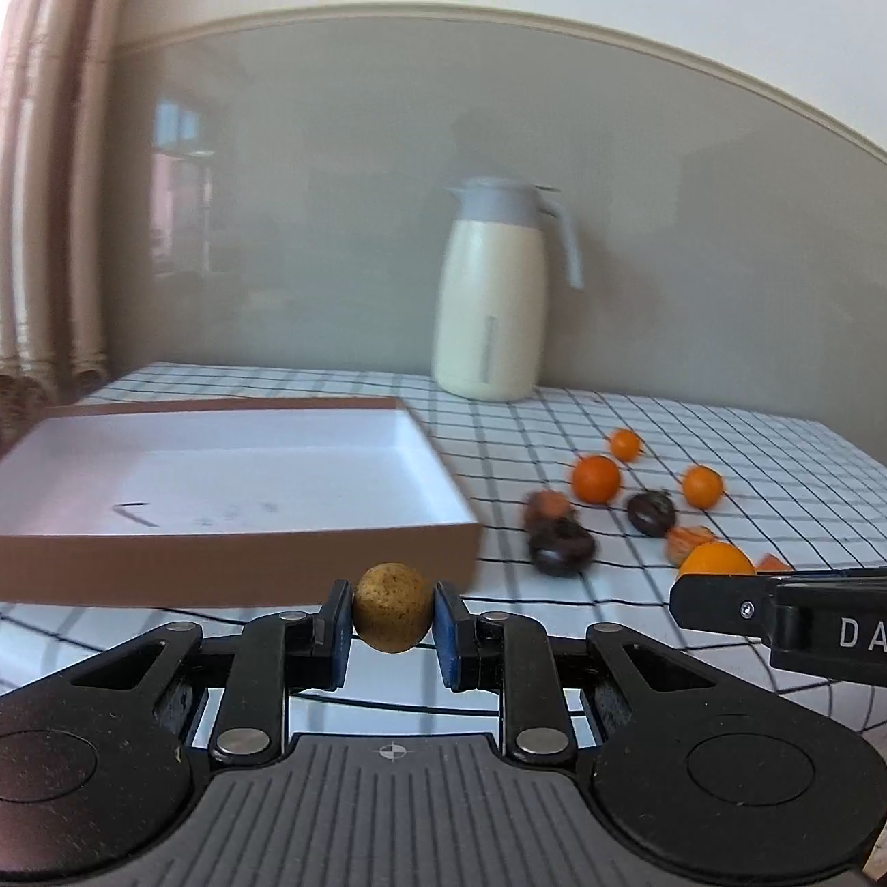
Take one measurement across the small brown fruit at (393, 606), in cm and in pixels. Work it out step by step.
Real span: about 2.6 cm
Opposite edges: (393, 563), (393, 653)
Span in the image = 653 - 563 = 90 px
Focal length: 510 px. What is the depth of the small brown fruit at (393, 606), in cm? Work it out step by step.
Distance from the camera = focal length * real span / span in the image = 510 * 2.6 / 90 = 14.7 cm
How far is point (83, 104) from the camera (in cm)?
48.9
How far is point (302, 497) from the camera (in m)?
0.359
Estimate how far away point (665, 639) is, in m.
0.239
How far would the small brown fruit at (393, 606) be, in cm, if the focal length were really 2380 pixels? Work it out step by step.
Distance from the camera = focal length * real span / span in the image = 2380 * 2.6 / 90 = 68.8 cm
